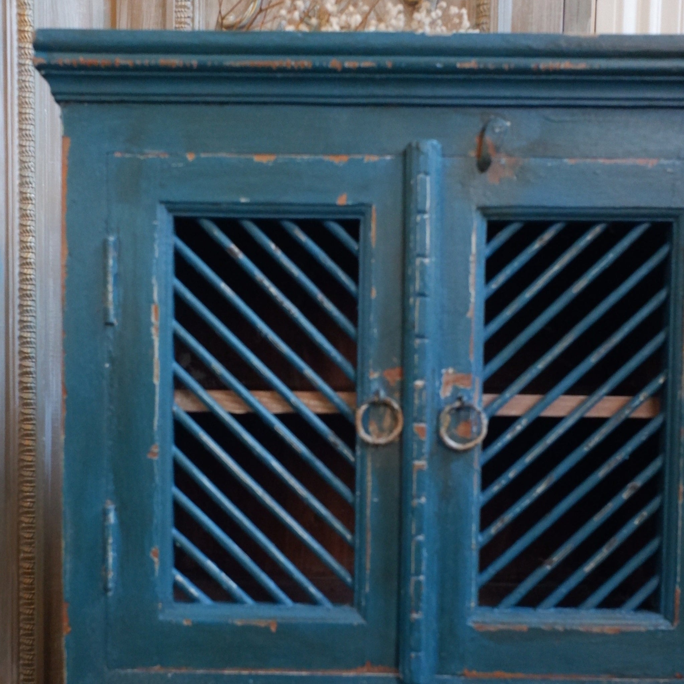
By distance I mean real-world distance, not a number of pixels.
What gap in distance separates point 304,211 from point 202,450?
1.45 ft

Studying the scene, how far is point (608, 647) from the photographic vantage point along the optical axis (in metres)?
0.74

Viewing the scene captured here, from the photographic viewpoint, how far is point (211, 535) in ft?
2.75

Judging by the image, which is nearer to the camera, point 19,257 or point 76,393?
point 76,393

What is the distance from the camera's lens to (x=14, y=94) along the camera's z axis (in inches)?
43.4

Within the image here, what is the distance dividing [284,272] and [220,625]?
53 cm

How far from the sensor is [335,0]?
1136mm

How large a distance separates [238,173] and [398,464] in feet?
1.37

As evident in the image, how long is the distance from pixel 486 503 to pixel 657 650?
348mm

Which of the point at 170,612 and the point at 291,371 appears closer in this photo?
the point at 170,612

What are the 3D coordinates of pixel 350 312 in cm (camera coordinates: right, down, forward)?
(1, -5, 98)

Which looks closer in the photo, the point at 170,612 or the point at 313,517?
the point at 170,612

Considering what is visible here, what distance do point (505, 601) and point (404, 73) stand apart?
684 millimetres

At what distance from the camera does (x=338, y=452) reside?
0.92 metres

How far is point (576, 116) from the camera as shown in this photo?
28.5 inches

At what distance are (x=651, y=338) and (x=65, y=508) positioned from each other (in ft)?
2.68

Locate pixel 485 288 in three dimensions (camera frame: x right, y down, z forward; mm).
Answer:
(186, -70, 754)

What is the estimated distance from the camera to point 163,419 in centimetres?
75

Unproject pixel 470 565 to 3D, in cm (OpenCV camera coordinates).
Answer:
(16, 28, 74)

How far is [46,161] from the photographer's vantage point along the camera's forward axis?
1.15m

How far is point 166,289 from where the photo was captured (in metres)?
0.74
